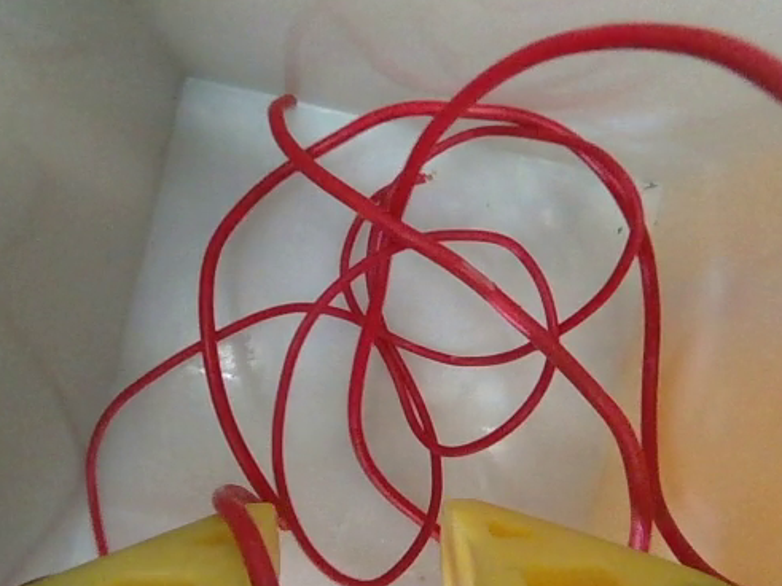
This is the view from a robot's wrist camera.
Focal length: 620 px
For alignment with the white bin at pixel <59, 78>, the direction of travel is left.
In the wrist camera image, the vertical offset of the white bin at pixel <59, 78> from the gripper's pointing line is 6 cm up.
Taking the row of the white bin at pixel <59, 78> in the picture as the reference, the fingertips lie below it.
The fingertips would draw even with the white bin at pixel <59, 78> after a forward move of 1 cm.
